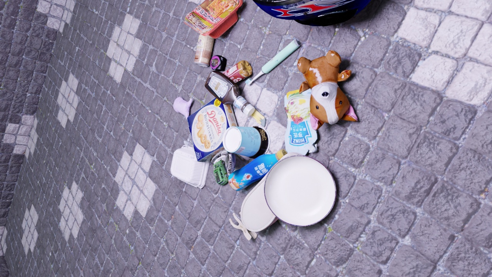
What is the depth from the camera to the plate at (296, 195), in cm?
95.6
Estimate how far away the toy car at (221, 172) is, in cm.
121.9
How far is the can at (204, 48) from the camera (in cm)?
132.2
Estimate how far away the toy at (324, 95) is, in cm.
92.4
